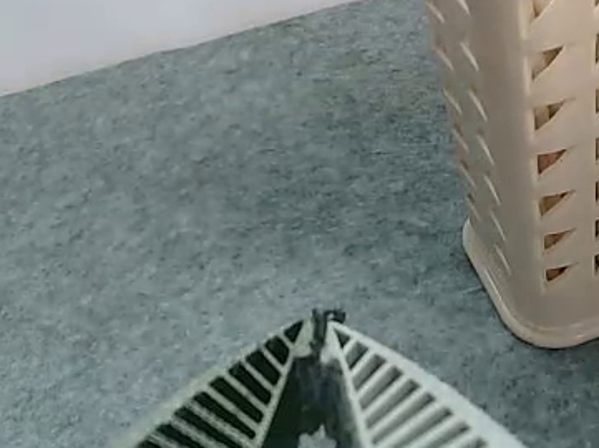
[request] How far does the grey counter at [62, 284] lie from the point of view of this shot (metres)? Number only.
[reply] 0.341
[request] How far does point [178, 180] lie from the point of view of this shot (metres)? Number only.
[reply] 0.374
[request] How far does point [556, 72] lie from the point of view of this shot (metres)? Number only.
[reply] 0.173
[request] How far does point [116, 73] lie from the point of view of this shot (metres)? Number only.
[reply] 0.470
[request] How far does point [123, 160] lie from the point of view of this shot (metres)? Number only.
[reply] 0.400
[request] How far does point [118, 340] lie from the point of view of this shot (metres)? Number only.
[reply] 0.306
